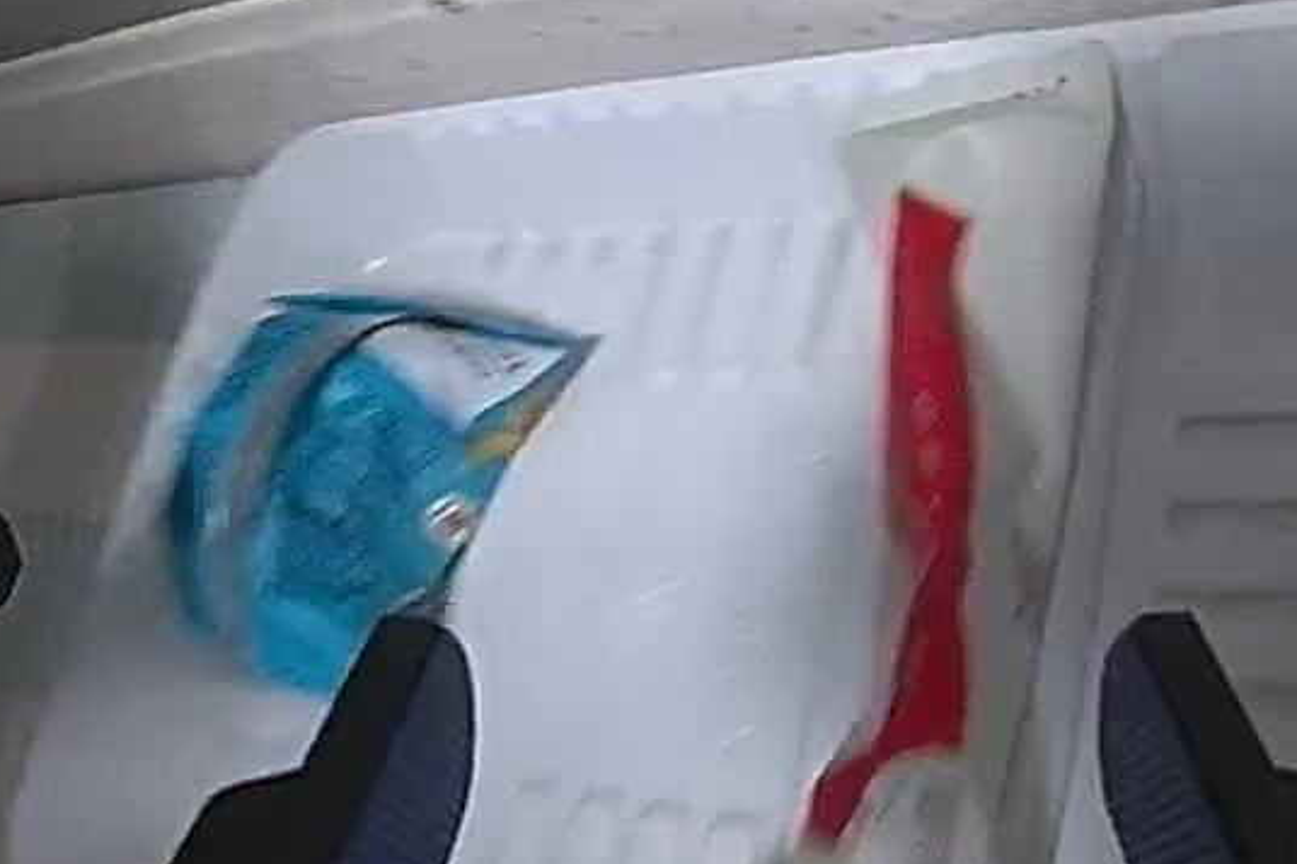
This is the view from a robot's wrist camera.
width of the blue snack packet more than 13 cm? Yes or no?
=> No
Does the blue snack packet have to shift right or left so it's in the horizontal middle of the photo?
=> right
